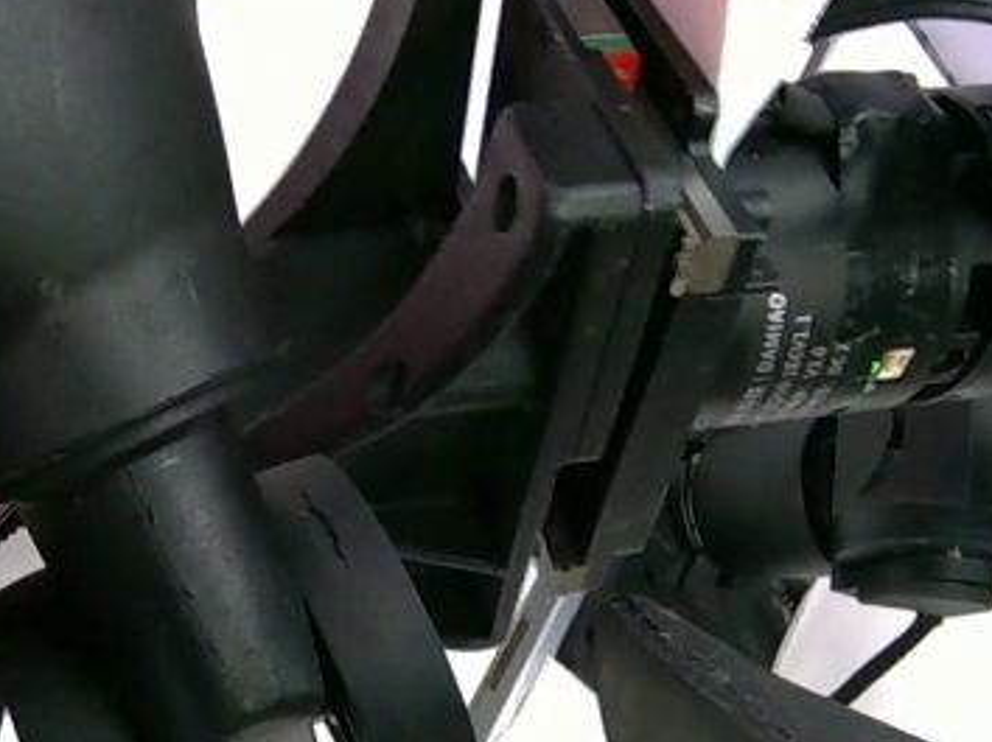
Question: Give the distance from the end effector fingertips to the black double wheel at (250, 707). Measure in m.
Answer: 0.037 m

